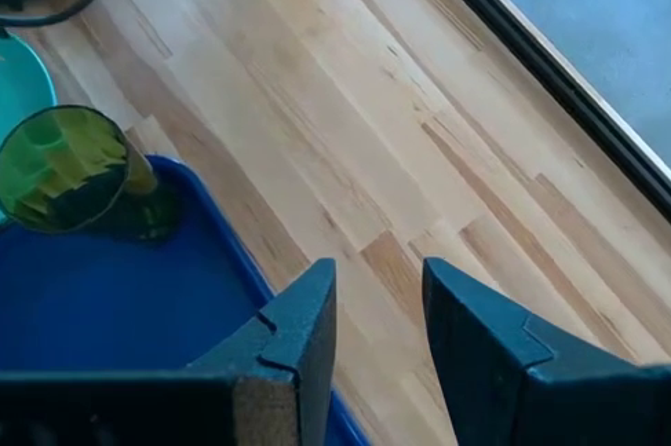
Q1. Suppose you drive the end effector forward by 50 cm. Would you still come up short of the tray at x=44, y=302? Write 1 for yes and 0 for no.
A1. 0

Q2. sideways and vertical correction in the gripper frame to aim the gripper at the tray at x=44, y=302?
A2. 29.6 cm to the left; 18.7 cm down

